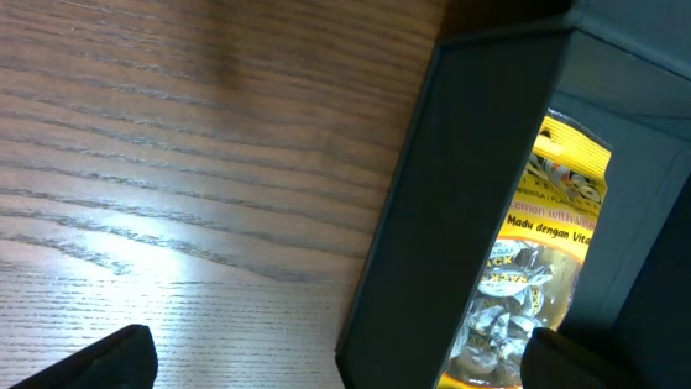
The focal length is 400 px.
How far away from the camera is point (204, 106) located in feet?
0.58

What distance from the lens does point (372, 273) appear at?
21.4 centimetres

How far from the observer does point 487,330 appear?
0.20 metres

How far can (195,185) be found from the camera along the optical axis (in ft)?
0.60

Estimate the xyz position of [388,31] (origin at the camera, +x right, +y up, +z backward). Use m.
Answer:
(0.020, 0.076, -0.188)

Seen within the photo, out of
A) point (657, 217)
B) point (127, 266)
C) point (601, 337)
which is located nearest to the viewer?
point (127, 266)

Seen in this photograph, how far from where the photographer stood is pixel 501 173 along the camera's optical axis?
14.0 cm

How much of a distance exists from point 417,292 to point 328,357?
90mm

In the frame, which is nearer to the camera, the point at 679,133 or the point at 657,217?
the point at 679,133

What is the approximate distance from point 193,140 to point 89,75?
47 mm

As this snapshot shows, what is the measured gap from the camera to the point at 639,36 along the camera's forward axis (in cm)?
13.1

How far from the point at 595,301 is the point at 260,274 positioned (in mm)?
230

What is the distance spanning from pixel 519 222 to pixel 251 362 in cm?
15.9

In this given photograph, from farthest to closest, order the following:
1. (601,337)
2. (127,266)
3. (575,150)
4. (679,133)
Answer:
(601,337) > (679,133) > (575,150) > (127,266)

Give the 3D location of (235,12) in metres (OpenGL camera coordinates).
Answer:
(-0.046, 0.076, -0.169)

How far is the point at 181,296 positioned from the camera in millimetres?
197

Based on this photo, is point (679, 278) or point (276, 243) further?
point (679, 278)

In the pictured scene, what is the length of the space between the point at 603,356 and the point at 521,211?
18.4cm

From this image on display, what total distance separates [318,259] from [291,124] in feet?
0.24

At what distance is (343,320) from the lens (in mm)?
227

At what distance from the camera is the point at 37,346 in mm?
185

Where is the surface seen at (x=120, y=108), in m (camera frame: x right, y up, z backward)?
(-0.095, 0.037, -0.167)
